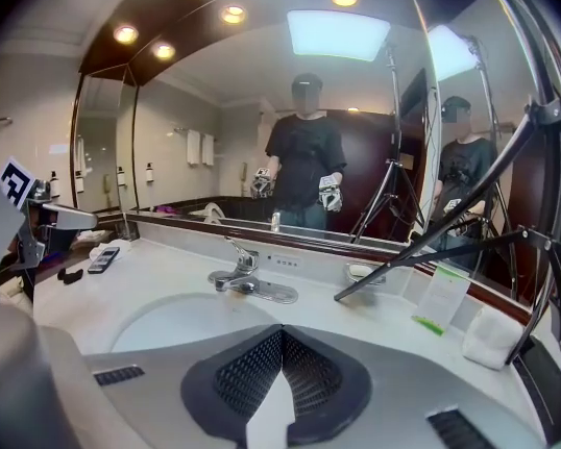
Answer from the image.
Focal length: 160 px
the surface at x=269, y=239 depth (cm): 44.6
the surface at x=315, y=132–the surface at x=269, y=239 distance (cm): 83.2
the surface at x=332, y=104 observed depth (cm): 149.8
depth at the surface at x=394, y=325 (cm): 25.9
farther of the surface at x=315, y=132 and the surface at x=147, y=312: surface at x=315, y=132
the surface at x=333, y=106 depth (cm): 149.6
